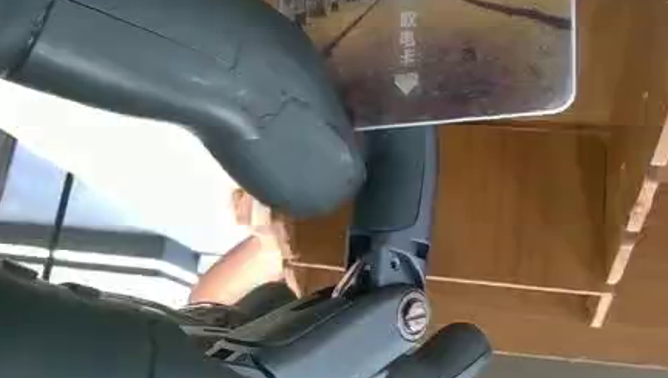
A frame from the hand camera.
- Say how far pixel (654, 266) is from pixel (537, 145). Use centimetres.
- 6.2 cm
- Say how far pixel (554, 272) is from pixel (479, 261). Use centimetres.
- 2.4 cm
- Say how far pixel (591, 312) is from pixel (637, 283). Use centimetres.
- 2.6 cm
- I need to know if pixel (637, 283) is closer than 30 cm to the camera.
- yes
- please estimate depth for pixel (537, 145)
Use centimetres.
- 23.0 cm
